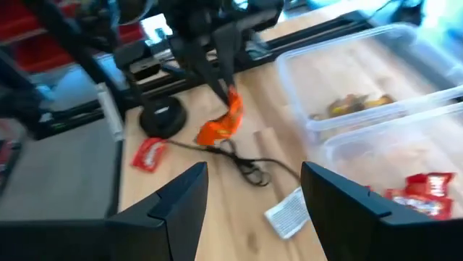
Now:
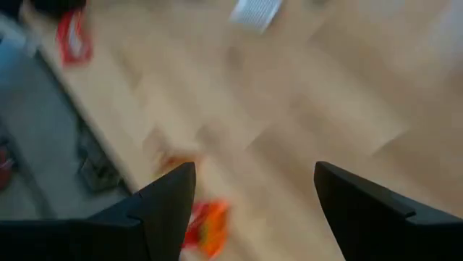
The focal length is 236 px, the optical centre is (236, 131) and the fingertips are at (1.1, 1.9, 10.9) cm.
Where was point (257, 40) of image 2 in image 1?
[278, 242]
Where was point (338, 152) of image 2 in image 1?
out of view
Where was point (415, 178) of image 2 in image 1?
out of view
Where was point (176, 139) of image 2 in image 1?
out of view
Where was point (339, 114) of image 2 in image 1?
out of view
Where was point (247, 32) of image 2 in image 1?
[273, 231]
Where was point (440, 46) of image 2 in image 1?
out of view
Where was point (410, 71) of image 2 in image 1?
out of view
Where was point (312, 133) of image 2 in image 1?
out of view
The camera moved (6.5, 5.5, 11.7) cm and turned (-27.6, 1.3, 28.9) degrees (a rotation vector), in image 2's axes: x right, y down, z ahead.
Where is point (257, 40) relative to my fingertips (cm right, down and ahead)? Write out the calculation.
Same point in image 1: (278, 242)
Lens distortion: small
Corrected for the turn = (278, 242) rotated by (27.6, -1.3, -28.9) degrees = (287, 96)
Disparity in y = 96 - 40 = 56 px
Pixels from centre = 96 - 131 = -35 px
Depth = (focal length * move down - pixels from centre * move ahead) / disparity = (236 * 5.5 - (-35) * 11.7) / 56 = (1298 - (-409.5)) / 56 = 1707.5 / 56 = 30.5 cm
Right of the camera = (x - centre x) * depth / focal length = (257 - 236) * 30.5 / 236 = 2.7 cm
Down from the camera = (y - centre y) * depth / focal length = (40 - 131) * 30.5 / 236 = -11.8 cm
From the fingertips = (right, down, depth) - fingertips = (2.7, -11.8, 30.5) - (1.1, 1.9, 10.9) = (1.6, -13.7, 19.6) cm
Is that point where the fingertips would close? no
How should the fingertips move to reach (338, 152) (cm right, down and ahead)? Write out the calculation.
Same point in image 1: out of view, so can't triangulate
Depth by eye ≈ 26.7 cm
Right of the camera = (x - centre x) * depth / focal length = (338 - 236) * 26.7 / 236 = 11.5 cm
Down from the camera = (y - centre y) * depth / focal length = (152 - 131) * 26.7 / 236 = 2.4 cm
From the fingertips = (right, down, depth) - fingertips = (11.5, 2.4, 26.7) - (1.1, 1.9, 10.9) = (10.4, 0.5, 15.8) cm
Is that point where the fingertips would close? no
